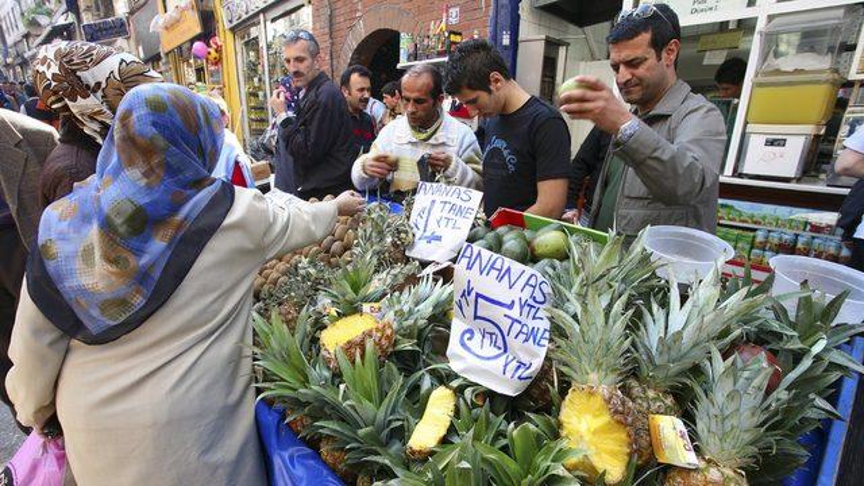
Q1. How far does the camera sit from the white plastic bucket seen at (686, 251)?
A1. 54.3 inches

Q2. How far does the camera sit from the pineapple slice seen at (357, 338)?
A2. 43.4 inches

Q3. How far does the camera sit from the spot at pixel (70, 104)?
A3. 65.0 inches

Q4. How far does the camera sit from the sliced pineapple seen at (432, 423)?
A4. 37.0 inches

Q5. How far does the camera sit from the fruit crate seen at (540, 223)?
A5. 58.8 inches

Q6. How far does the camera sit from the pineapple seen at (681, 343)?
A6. 35.8 inches

